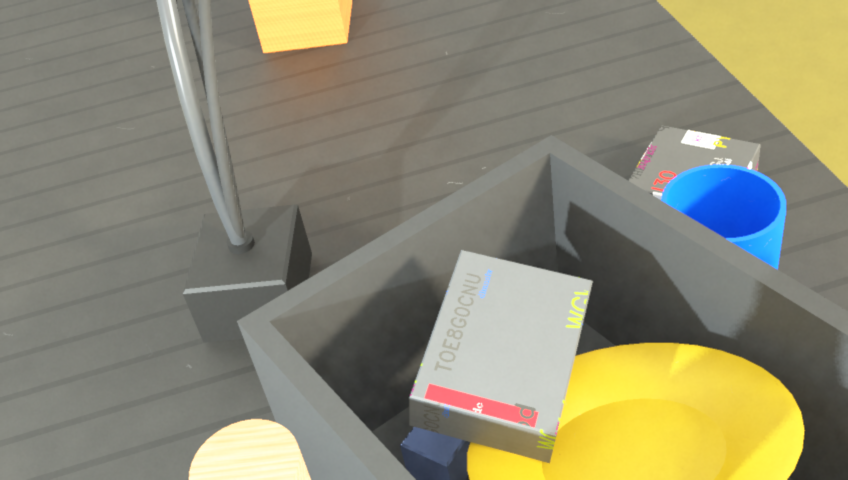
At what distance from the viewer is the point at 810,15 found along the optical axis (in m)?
2.44

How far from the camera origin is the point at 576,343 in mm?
441

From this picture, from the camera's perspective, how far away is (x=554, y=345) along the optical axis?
1.445 ft

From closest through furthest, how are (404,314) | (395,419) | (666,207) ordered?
(666,207), (404,314), (395,419)

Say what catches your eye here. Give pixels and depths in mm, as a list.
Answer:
- box (501, 356): 436 mm

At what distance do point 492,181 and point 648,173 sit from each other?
176 millimetres

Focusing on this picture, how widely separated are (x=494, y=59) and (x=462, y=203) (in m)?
0.35

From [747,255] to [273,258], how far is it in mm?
287

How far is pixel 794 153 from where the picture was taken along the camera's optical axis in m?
0.68

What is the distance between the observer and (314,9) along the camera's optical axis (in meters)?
0.86

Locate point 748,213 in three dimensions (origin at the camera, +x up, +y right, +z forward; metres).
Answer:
(0.016, 0.190, 0.571)

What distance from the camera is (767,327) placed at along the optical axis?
44.6 centimetres

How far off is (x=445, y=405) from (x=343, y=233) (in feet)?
0.93

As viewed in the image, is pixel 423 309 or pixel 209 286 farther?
pixel 209 286

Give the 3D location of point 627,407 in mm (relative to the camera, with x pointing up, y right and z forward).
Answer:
(-78, 95, 455)

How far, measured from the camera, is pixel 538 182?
0.53m

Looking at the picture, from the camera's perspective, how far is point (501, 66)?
0.82 m

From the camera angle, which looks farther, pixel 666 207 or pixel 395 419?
pixel 395 419
